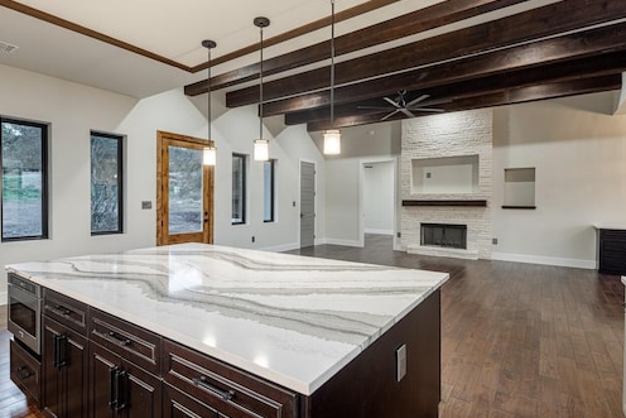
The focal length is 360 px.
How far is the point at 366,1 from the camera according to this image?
283cm

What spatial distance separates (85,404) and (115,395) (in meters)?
0.34

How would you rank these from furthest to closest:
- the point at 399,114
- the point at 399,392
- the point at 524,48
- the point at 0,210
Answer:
the point at 399,114
the point at 524,48
the point at 0,210
the point at 399,392

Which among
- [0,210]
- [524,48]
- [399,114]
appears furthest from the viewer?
[399,114]

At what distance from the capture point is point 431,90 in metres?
6.46

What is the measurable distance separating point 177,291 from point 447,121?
7691mm

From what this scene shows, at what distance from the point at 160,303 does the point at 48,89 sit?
4226 mm

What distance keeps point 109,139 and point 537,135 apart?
298 inches

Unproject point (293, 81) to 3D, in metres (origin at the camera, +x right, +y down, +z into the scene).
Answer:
(-0.32, -1.92, 5.45)

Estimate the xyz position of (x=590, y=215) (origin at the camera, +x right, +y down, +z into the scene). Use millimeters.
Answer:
(4915, 110, 6999)

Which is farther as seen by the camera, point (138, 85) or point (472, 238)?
point (472, 238)

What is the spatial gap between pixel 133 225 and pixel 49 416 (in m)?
3.67

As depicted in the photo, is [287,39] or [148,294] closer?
[148,294]

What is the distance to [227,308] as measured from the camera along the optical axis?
141 centimetres

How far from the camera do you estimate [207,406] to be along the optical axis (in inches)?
43.9

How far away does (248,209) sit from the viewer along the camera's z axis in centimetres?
732

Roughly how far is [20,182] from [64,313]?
3.45 m

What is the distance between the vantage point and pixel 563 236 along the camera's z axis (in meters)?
7.20

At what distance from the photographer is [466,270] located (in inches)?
264

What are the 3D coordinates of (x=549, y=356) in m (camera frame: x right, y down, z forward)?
(1.93, 1.22, 3.20)

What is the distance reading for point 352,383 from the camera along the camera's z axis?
3.76ft

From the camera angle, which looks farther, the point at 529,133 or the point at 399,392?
the point at 529,133

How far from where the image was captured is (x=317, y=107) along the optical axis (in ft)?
23.5
